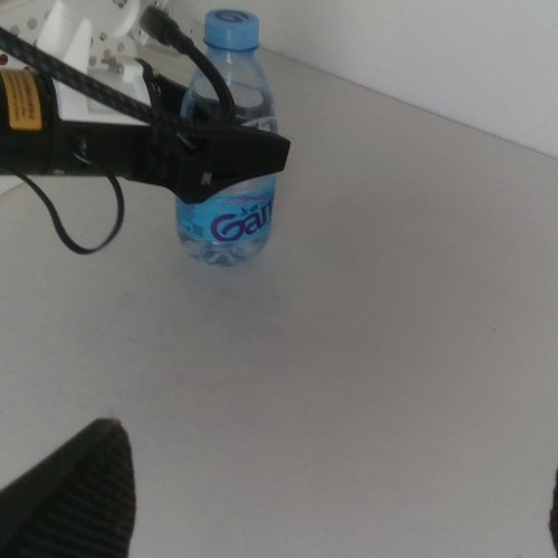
- depth reading for the bottle @ (231,222): 47 cm
- the bottle @ (231,222) sideways distance from gripper: left 6 cm
